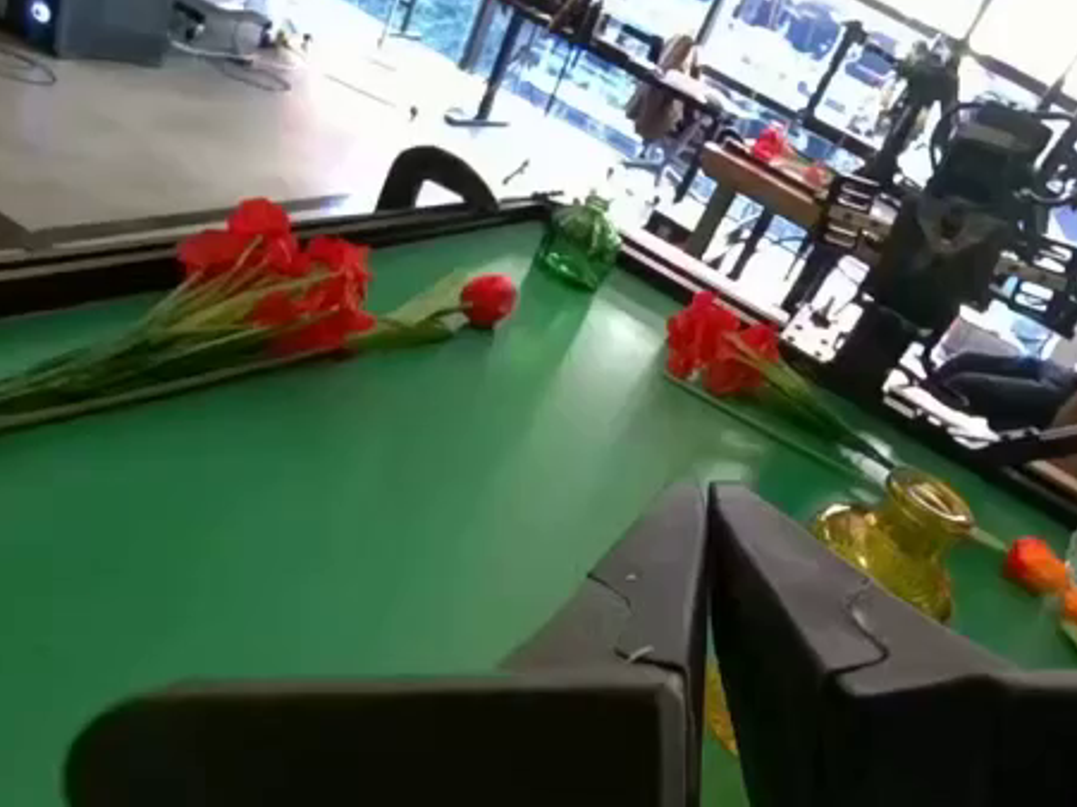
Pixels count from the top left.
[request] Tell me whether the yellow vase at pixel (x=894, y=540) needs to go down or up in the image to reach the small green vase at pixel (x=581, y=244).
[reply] Up
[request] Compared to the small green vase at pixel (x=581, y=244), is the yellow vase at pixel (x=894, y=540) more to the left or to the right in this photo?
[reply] Right
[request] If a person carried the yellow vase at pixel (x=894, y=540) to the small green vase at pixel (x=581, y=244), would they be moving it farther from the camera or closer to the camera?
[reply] Farther
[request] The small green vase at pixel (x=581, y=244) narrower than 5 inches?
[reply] Yes
